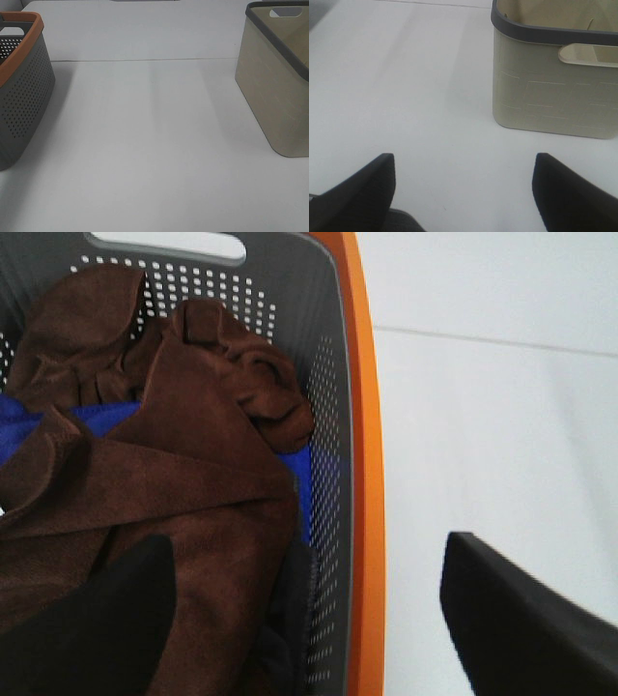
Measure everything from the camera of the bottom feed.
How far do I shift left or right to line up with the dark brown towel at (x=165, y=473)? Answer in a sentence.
To be in line with the dark brown towel at (x=165, y=473), the fingertips should slide 80 millimetres to the left.
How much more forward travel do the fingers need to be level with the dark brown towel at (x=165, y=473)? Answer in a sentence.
Depth-wise, along the approach, the dark brown towel at (x=165, y=473) lies in front of the fingers by 153 millimetres.
